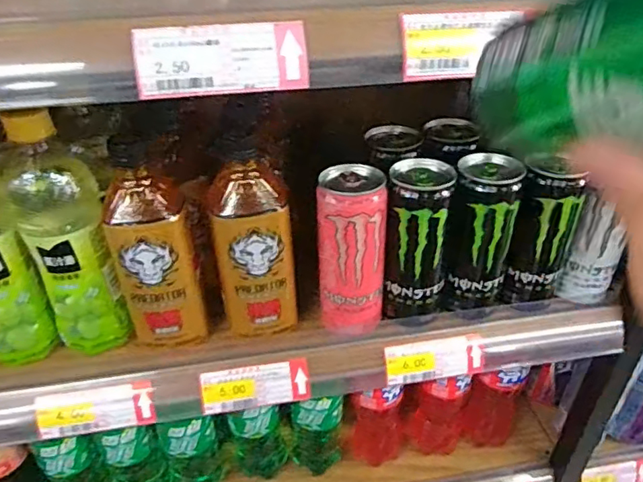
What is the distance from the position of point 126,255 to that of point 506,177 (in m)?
0.30

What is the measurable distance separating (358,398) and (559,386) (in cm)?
29.1

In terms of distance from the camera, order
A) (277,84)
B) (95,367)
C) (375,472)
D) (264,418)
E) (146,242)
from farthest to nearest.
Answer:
(375,472) → (264,418) → (95,367) → (146,242) → (277,84)

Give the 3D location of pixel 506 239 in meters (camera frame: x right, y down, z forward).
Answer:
(0.158, 0.000, 0.454)

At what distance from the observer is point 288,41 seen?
1.036ft

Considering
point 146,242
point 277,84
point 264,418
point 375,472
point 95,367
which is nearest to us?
point 277,84

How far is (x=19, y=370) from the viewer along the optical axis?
0.46m

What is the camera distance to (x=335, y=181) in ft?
1.42

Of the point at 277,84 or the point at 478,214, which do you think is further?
the point at 478,214

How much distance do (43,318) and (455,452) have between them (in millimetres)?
526

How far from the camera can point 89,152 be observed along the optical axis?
46.5cm

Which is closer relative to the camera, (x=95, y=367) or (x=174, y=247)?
(x=174, y=247)

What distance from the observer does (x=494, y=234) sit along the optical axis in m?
0.45

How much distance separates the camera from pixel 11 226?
16.44 inches

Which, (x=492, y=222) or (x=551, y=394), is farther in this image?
(x=551, y=394)

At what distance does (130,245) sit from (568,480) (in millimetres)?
619

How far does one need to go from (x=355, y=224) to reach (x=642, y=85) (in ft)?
0.85

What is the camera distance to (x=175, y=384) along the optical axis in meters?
0.46

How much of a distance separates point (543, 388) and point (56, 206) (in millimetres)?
630

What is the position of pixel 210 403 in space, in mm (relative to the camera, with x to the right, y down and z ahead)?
(-96, 142, 461)

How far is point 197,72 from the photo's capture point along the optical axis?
0.31 metres

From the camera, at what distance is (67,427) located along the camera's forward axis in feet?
1.45

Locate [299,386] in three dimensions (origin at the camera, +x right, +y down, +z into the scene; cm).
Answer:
(-1.9, 13.0, 46.9)
